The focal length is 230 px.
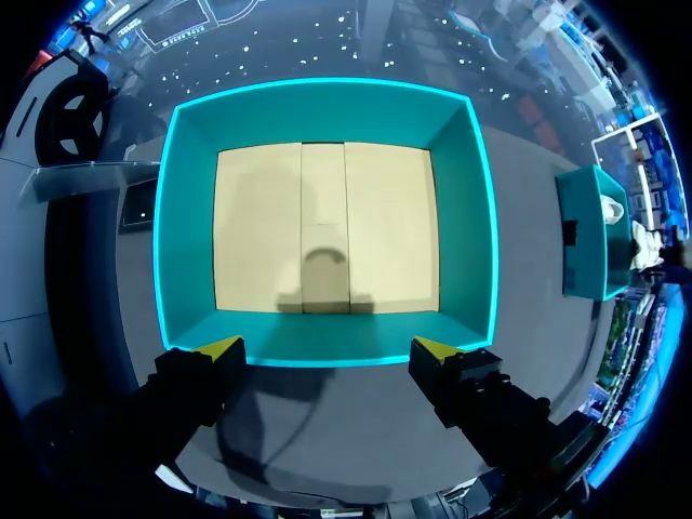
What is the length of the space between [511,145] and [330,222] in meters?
0.436

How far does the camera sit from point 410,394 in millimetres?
345

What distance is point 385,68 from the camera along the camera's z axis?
0.330 m

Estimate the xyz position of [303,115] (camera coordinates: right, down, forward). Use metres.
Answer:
(-0.045, -0.186, 0.253)

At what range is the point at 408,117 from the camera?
0.825 ft

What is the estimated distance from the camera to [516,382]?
357mm

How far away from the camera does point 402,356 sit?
0.656ft

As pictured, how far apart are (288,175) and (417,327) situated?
0.927ft

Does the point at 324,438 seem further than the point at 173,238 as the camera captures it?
Yes

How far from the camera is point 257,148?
32.2 centimetres

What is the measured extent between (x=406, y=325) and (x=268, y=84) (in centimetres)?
33.6

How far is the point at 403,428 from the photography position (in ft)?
1.134

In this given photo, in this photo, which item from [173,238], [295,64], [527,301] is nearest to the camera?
[173,238]

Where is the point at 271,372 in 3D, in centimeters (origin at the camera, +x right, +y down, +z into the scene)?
(-11.0, 18.8, 33.5)

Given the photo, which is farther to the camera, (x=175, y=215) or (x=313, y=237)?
(x=313, y=237)

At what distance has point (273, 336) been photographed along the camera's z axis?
24.5 cm

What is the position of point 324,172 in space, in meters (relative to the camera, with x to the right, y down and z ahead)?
(-0.020, -0.130, 0.328)

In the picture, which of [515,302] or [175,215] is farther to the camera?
[515,302]

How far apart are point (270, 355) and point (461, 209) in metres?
0.284

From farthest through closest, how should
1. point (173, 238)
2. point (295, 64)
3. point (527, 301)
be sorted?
point (527, 301)
point (295, 64)
point (173, 238)

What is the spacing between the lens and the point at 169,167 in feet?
0.650

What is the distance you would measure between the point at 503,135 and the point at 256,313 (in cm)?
59.1

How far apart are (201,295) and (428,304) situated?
0.344 metres
